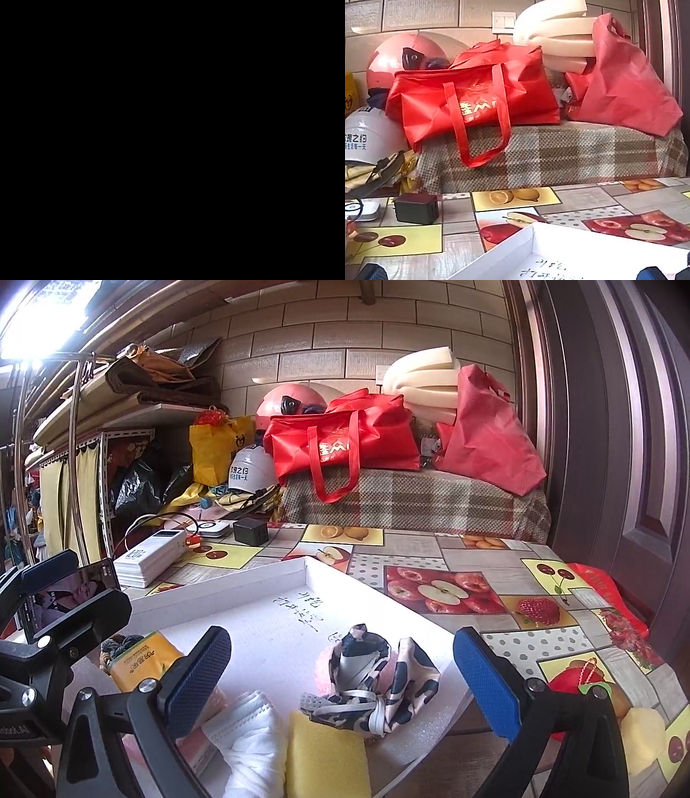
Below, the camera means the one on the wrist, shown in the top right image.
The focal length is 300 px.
Depth-wise, the spot at pixel (x=440, y=47) exceeds the black charger at (x=417, y=209) by 0.412 metres.
The straight-line distance between the black charger at (x=417, y=209) and the spot at pixel (x=456, y=8) is 0.793 metres.
Of the spot at pixel (x=350, y=132) and the spot at pixel (x=456, y=8), the one sitting further away is the spot at pixel (x=456, y=8).
From the camera's viewpoint, the closer of the spot at pixel (x=445, y=21) and the spot at pixel (x=560, y=146) is the spot at pixel (x=560, y=146).
The depth at the spot at pixel (x=658, y=235) is 0.384 metres.
The distance from the camera to the spot at pixel (x=613, y=161) is 0.738 metres.
A straight line from the spot at pixel (x=613, y=161) to the spot at pixel (x=560, y=146) would be 0.145 metres long.
